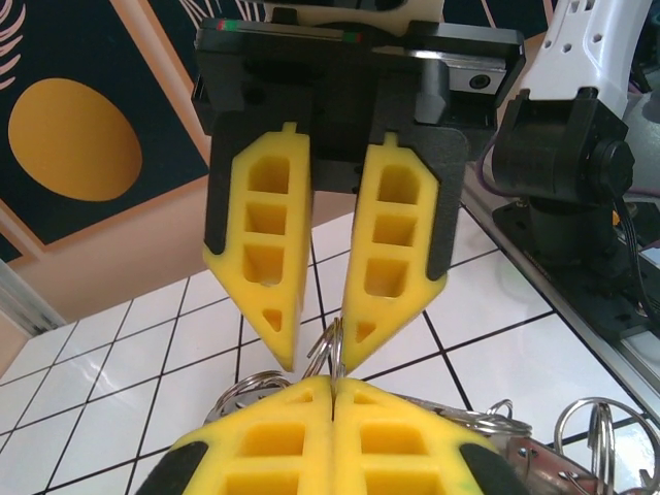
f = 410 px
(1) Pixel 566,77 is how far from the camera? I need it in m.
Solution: roughly 0.289 m
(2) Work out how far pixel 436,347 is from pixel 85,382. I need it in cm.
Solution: roughly 43.7 cm
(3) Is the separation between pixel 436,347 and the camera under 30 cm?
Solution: no
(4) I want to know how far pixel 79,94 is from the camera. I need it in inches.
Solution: roughly 21.9 in
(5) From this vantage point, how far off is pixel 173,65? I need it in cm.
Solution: roughly 55.0 cm
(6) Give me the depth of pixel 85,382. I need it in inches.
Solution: roughly 20.0 in
